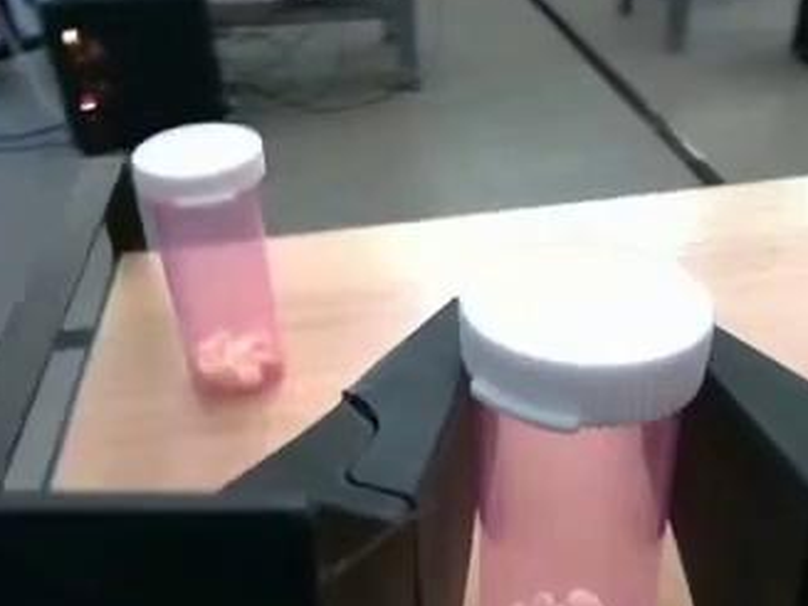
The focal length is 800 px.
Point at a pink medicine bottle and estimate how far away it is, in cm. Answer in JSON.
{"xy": [198, 159], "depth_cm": 15.9}
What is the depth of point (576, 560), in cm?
8.4
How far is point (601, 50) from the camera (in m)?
3.256
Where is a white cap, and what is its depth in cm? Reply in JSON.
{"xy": [584, 320], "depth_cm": 8.2}
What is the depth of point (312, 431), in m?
0.067
